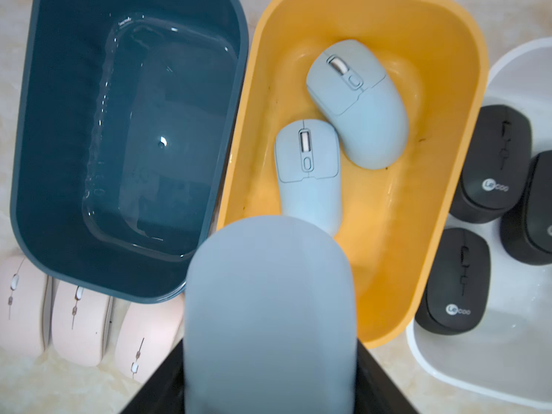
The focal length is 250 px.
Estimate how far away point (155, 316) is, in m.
0.251
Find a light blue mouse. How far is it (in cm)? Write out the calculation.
Location: (306, 147)
Edge pixels: (278, 179), (340, 176)
Size in pixels = sqrt((340 - 278)**2 + (179 - 176)**2) = 62 px
Physical size ~ 5.2 cm
Depth = focal length * physical size / size in pixels = 250 * 5.2 / 62 = 21.0 cm
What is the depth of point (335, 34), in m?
0.213
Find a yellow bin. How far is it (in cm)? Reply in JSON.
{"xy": [423, 36], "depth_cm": 18.9}
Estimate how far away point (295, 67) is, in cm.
23.8
